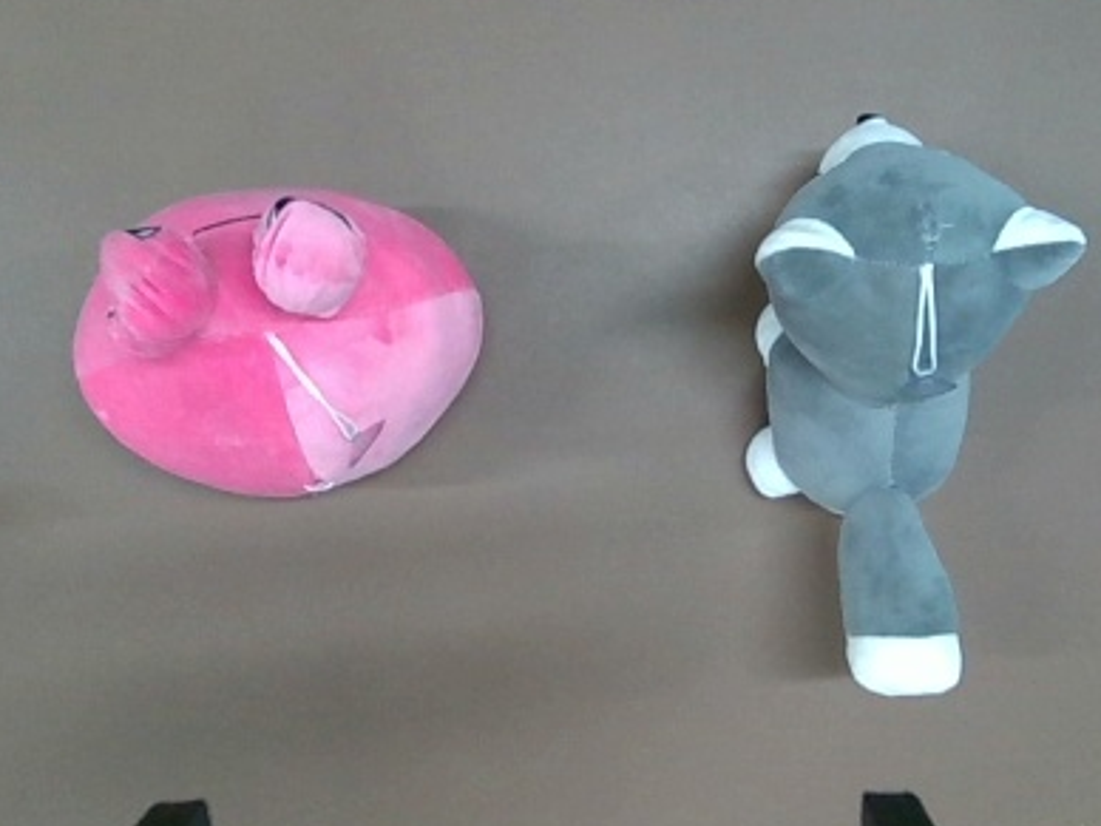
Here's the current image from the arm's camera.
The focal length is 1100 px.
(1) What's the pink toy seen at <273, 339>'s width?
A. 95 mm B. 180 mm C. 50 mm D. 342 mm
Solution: B
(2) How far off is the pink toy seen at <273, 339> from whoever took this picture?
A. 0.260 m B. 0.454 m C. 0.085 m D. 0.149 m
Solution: B
